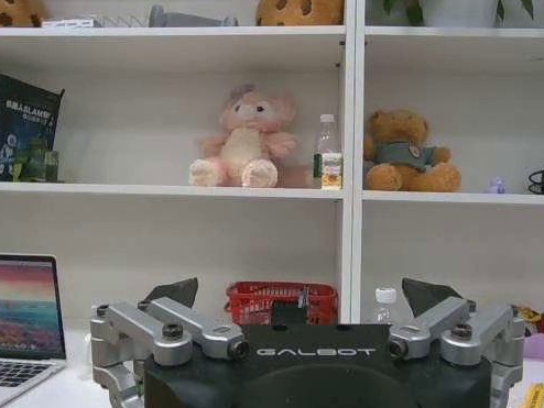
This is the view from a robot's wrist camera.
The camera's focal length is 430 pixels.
Question: From the camera's point of view, is the spot at (514, 111) more than 400 millimetres away?
Answer: yes

Question: Report the depth value at the spot at (0, 278). In millimeters, please. A rough figure will do.
Answer: 779 millimetres

Question: Distance between the spot at (380, 88) and the spot at (0, 278) please
In millimeters, please. A rough figure will do.
Answer: 944 millimetres

